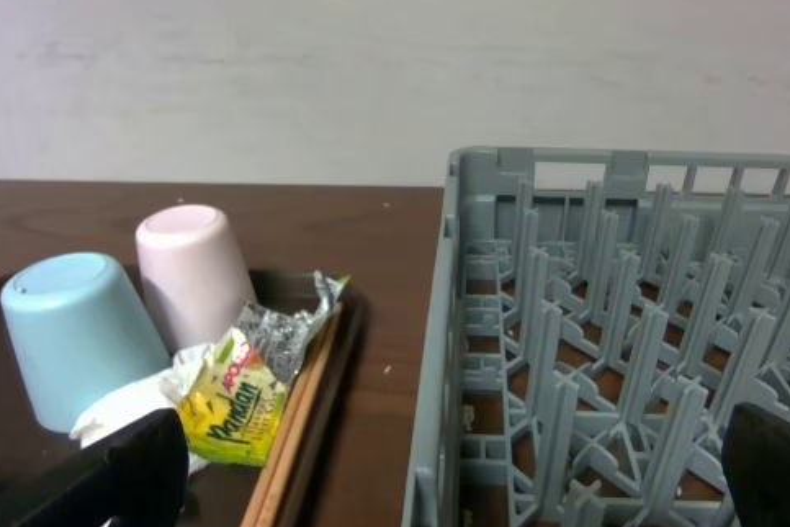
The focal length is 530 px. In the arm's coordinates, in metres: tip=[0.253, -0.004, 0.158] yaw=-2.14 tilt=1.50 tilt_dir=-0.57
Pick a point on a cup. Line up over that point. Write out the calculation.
Cup: pixel (84, 334)
Going straight down, the gripper lands: below the picture
Offset right in the picture ≈ -0.196 m
Offset up in the picture ≈ 0.154 m
Picture right, in the arm's axes = (cos(yaw), sin(yaw)) = (cos(-2.14), sin(-2.14)) = (-0.539, -0.842)
Picture up, in the arm's axes = (-sin(yaw), cos(yaw)) = (0.842, -0.539)
Move = offset right * picture right + offset up * picture up = -0.196 * (-0.539, -0.842) + 0.154 * (0.842, -0.539) = (0.235, 0.082) m
New position = tip + move = (0.253, -0.004) + (0.235, 0.082) = (0.488, 0.078) m
Length of the move = sqrt(0.235^2 + 0.082^2) = 0.249 m
Already lined up (within 0.02 m)? 0.249 >= 0.02, so no
